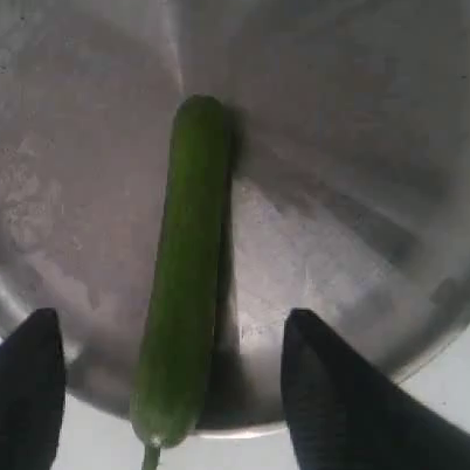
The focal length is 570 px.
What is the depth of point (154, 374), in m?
0.20
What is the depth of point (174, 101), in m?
0.23
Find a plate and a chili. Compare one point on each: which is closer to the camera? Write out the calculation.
Plate: at (27, 177), depth ~ 26.4 cm
Chili: at (184, 281), depth ~ 20.8 cm
Comparison: 20.8 < 26.4
Closer to the camera: chili
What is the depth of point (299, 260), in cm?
21.4
